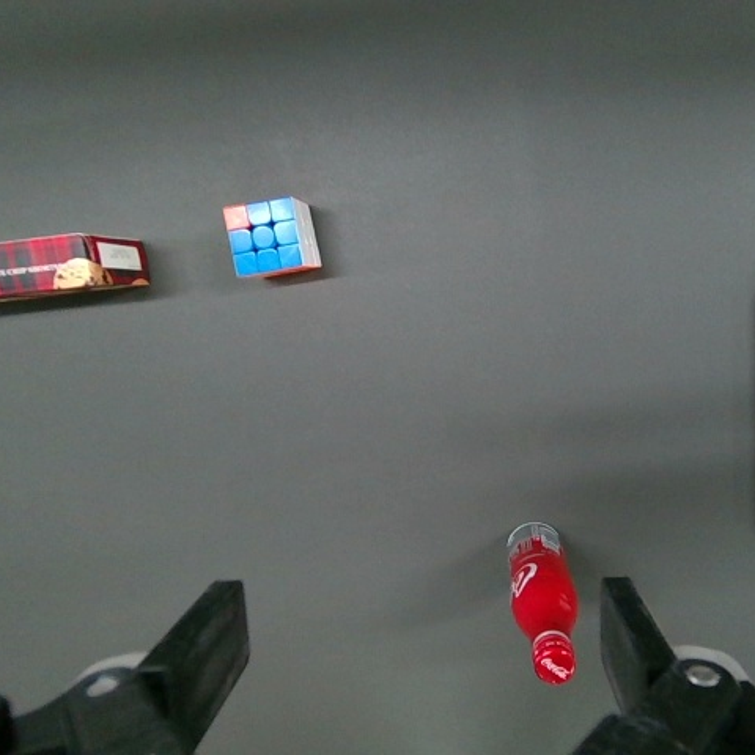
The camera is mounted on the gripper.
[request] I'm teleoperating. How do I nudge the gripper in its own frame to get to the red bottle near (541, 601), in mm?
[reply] It's 72 millimeters to the right, 158 millimeters down and 273 millimeters forward in the gripper's frame.
